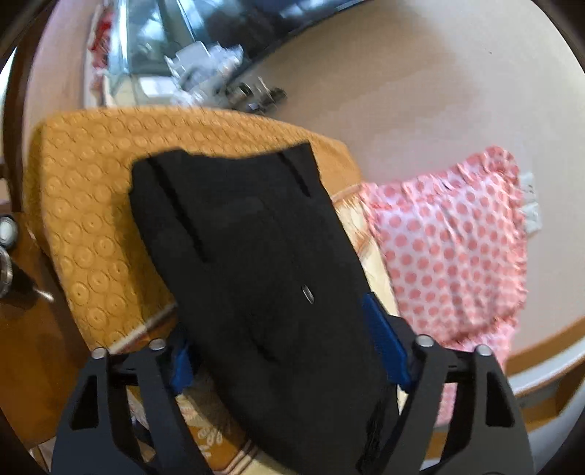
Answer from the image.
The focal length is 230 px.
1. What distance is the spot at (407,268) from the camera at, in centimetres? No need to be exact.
44 centimetres
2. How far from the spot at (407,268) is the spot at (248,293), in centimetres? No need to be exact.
43 centimetres
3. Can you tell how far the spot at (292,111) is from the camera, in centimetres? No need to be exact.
58 centimetres
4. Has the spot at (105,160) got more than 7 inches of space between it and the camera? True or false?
false
